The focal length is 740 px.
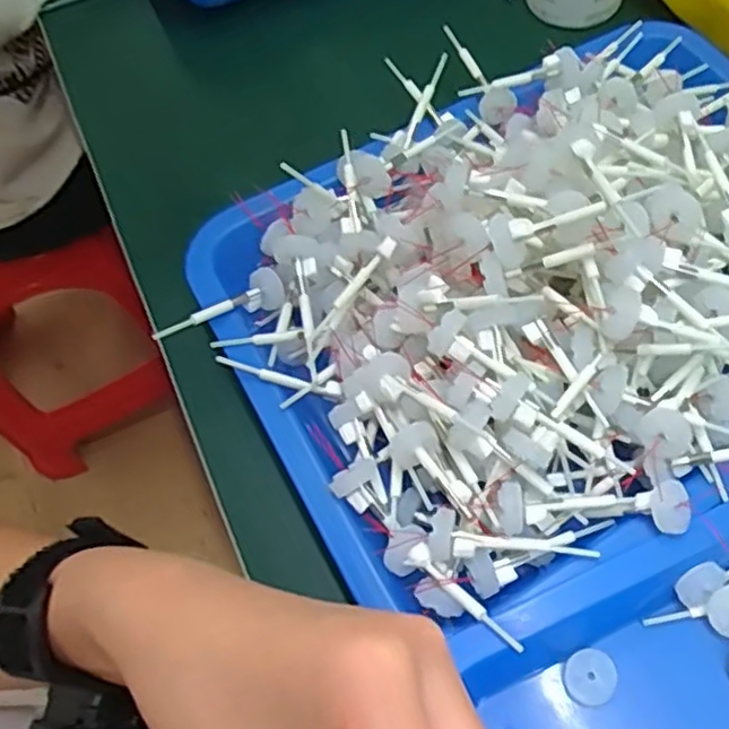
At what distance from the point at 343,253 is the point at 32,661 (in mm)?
209

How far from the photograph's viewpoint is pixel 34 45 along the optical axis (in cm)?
75.9

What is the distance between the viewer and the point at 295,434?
349 millimetres

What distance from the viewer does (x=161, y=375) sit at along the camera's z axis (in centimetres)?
112.1

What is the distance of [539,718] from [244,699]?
151 millimetres

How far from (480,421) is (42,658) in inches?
6.75

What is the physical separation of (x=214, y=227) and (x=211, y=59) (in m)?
0.262

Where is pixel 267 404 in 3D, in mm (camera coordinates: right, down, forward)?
(-41, 18, 351)

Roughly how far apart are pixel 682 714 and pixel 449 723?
0.153 metres

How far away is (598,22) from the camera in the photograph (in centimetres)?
47.9

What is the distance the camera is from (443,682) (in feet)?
0.615

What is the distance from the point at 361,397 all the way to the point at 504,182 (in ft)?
0.363

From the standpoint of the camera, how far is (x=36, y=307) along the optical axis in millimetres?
1398

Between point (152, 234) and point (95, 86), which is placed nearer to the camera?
point (95, 86)

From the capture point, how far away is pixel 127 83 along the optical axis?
670mm

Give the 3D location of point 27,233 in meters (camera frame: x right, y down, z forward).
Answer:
(-0.347, -0.139, 0.854)

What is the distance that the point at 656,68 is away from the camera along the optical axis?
14.88 inches

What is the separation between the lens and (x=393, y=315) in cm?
33.4

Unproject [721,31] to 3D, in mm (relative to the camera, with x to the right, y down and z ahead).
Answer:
(236, -220, 456)
